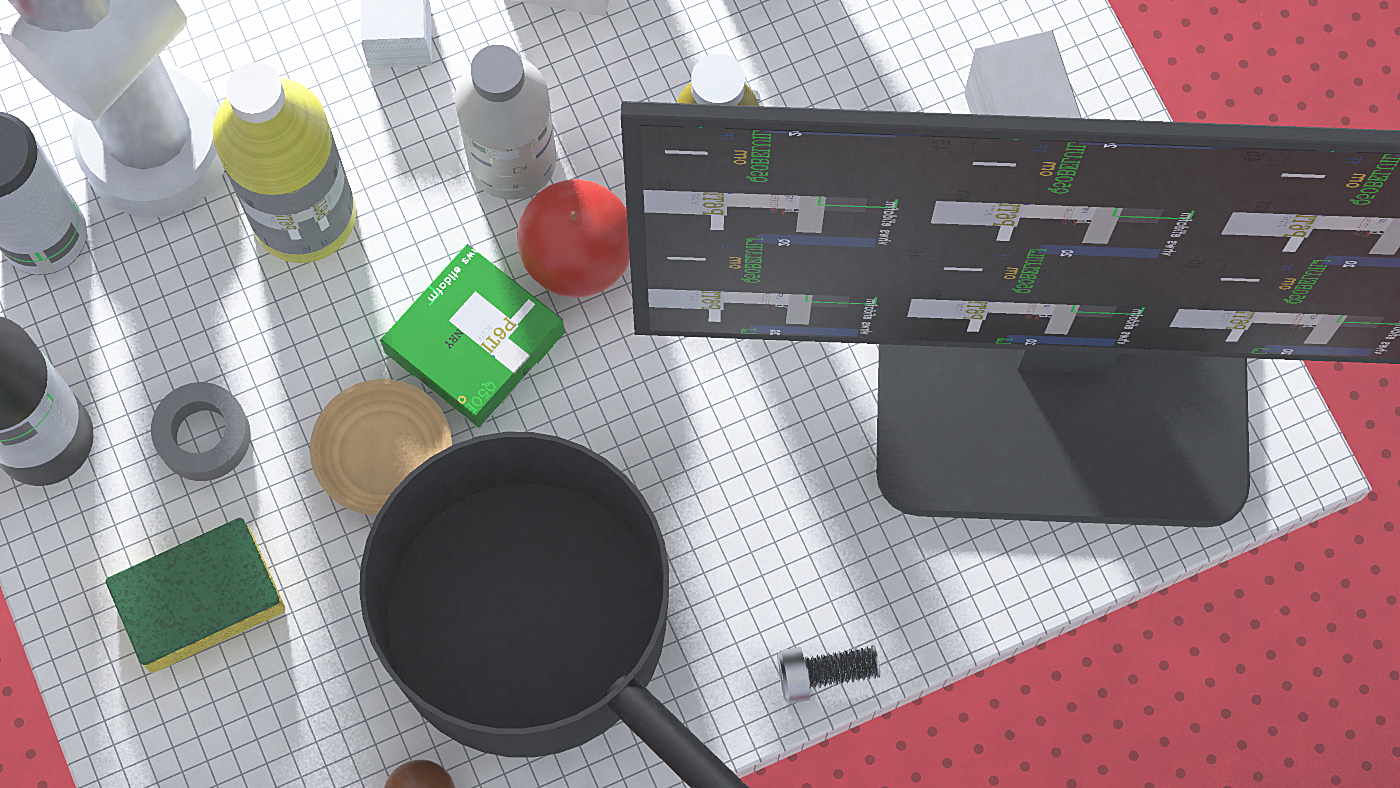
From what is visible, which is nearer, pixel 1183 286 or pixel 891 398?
pixel 1183 286

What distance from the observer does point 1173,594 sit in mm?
2314

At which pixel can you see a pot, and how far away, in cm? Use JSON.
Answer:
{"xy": [526, 601], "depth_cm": 150.1}

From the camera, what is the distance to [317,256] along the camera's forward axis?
5.120ft

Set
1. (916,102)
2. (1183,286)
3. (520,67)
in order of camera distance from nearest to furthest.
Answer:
(1183,286), (520,67), (916,102)

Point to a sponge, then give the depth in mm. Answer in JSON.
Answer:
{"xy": [195, 595], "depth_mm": 1475}

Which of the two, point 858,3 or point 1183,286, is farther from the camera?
point 858,3

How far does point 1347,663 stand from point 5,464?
1.29m

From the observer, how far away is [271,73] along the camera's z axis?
4.586 feet

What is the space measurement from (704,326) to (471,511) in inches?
7.31

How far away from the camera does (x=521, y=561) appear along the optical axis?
59.36 inches

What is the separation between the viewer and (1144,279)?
135.0 cm

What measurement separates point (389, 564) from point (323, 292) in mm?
186

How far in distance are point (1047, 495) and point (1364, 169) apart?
0.37 m

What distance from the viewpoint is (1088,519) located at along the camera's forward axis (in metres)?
1.51

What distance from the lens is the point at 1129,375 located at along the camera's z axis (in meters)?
1.54

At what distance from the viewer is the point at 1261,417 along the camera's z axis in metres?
1.54

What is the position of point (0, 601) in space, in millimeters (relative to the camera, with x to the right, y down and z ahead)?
(-627, 186, 2308)

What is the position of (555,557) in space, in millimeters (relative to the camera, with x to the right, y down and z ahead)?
(-85, 96, 1508)
